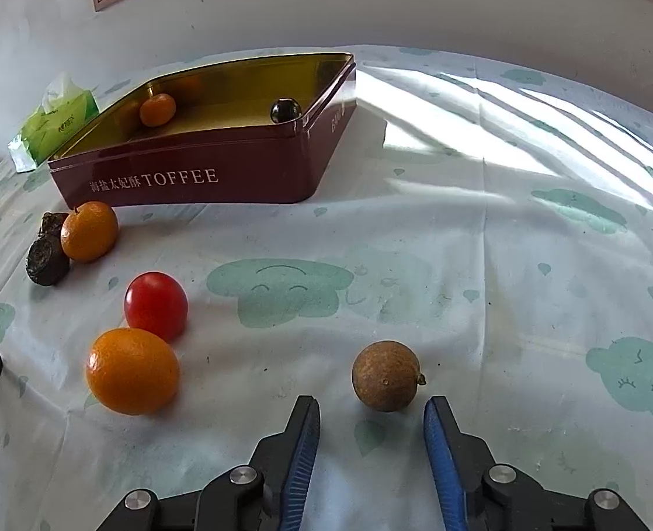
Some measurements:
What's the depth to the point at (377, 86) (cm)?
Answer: 35.9 centimeters
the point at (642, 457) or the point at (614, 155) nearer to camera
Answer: the point at (642, 457)
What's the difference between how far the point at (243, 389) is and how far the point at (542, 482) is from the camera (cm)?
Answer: 4.1 centimeters
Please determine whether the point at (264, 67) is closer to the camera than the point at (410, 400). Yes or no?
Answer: no
